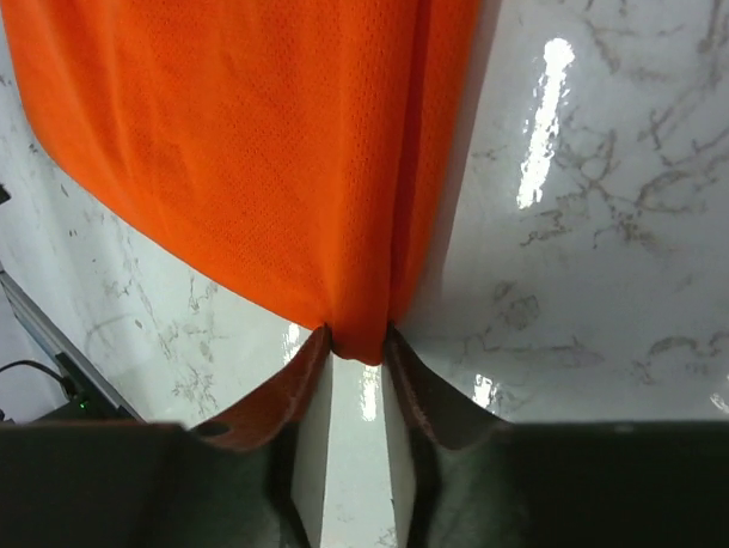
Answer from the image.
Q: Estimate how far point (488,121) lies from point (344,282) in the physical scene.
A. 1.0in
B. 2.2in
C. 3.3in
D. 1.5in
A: B. 2.2in
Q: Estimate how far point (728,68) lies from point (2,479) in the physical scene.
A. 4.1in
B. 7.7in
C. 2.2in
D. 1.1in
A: A. 4.1in
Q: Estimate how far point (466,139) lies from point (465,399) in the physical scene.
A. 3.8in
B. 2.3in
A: B. 2.3in
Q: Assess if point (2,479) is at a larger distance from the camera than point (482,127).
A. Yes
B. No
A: B. No
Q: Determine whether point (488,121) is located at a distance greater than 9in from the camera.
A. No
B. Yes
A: A. No
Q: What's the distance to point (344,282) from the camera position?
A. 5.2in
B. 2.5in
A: A. 5.2in
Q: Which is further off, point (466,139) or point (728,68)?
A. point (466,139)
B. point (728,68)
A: A. point (466,139)
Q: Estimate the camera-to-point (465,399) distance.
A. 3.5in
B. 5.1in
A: A. 3.5in
